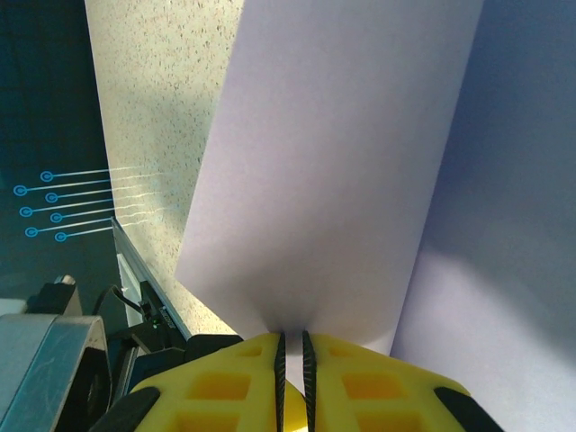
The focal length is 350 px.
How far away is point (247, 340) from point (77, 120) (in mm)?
608

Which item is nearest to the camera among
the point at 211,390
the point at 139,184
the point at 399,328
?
the point at 211,390

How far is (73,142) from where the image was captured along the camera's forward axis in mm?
568

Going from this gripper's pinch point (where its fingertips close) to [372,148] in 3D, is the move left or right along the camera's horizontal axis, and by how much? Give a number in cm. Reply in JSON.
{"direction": "right", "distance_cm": 1.9}

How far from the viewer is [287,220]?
0.279 feet

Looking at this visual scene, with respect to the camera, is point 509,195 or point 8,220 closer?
point 509,195

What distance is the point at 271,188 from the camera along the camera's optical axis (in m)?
0.082

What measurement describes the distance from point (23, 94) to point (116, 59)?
0.705ft

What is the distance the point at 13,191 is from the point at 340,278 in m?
0.640

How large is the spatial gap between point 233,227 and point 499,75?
0.077 metres

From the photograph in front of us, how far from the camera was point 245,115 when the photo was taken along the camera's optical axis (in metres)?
0.078

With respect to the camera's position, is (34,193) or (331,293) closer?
(331,293)

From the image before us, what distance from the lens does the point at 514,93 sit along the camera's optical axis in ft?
0.284

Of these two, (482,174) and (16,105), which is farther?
(16,105)

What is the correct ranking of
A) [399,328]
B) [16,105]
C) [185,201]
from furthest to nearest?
[16,105]
[185,201]
[399,328]

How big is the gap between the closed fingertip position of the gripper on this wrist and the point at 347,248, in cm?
3.0

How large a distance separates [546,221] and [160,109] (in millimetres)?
300

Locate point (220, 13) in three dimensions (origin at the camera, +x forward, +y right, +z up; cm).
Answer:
(19.4, -3.8, 11.4)

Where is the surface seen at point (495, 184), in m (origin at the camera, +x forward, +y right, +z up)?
(0.094, 0.056, 0.010)

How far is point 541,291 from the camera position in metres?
0.090

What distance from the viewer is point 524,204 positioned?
0.294ft

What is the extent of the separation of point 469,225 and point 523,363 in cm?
4.1

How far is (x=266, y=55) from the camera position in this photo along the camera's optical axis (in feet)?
0.242

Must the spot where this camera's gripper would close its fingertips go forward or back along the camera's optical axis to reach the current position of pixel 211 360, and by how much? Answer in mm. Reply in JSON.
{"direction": "back", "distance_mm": 20}

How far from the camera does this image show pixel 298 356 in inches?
3.95

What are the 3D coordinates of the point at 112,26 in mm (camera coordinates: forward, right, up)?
(388, -196, 215)

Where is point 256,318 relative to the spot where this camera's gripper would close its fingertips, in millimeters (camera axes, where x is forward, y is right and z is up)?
(3, -10, 8)
